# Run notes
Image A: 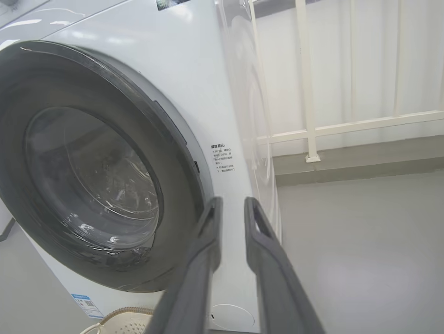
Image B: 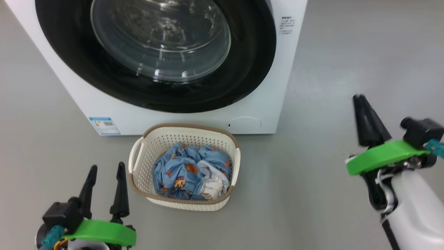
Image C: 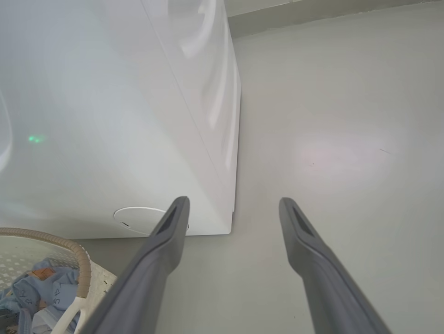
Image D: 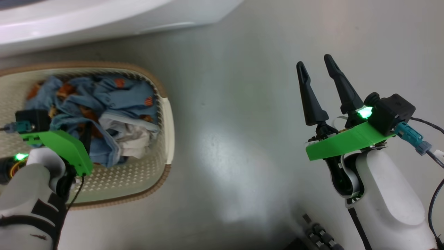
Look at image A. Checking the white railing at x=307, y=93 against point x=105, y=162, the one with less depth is point x=105, y=162.
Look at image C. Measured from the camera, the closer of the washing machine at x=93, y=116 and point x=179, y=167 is the washing machine at x=93, y=116.
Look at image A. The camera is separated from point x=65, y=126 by 0.432m.
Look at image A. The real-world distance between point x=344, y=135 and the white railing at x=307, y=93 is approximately 0.369m.
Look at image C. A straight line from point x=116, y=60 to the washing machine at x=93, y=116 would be 0.053m long.
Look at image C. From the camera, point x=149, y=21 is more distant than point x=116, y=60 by 0.031m.
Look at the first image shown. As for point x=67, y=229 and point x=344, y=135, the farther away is point x=344, y=135.
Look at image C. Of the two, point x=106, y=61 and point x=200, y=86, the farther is point x=200, y=86.
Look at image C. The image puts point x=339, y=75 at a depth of 0.592m.
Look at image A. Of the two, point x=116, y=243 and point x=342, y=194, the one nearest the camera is point x=116, y=243.
